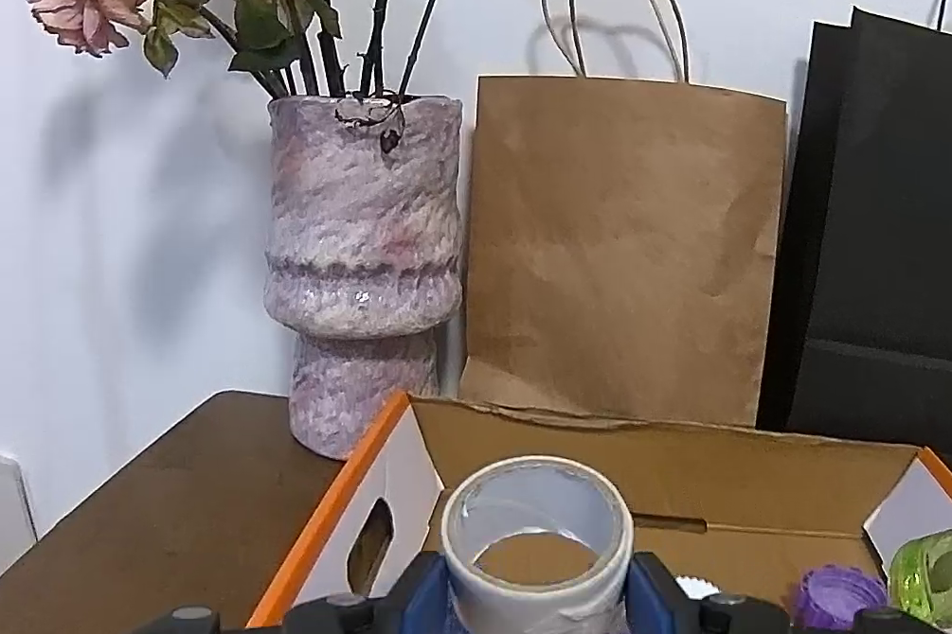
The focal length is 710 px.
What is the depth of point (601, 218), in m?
0.440
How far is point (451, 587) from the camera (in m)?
0.147
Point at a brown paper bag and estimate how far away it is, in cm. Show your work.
Pixel: (624, 205)
Edge pixels: (472, 172), (779, 200)
Size in pixels = √((779 − 472)² + (200 − 172)²) = 308 px
Real size ≈ 20.4 cm
Depth = focal length × real size ÷ size in pixels = 710 × 20.4 ÷ 308 = 47.0 cm
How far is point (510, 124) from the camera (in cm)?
44.5
